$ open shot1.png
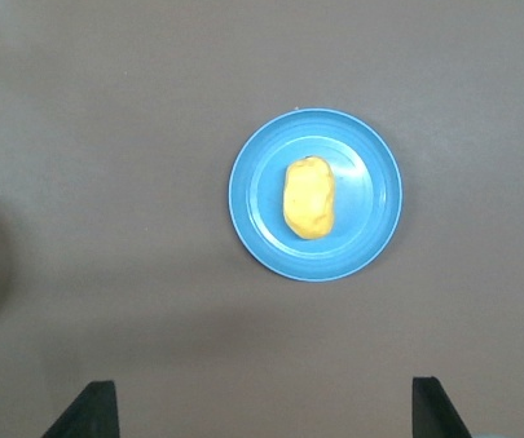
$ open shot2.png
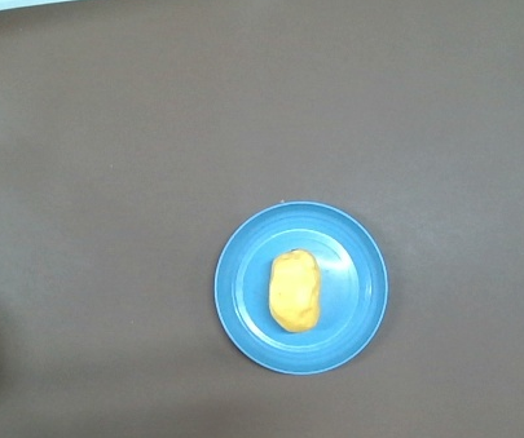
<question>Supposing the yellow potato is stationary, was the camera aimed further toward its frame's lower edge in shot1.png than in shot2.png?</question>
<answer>yes</answer>
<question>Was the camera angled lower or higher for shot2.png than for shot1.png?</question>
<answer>higher</answer>
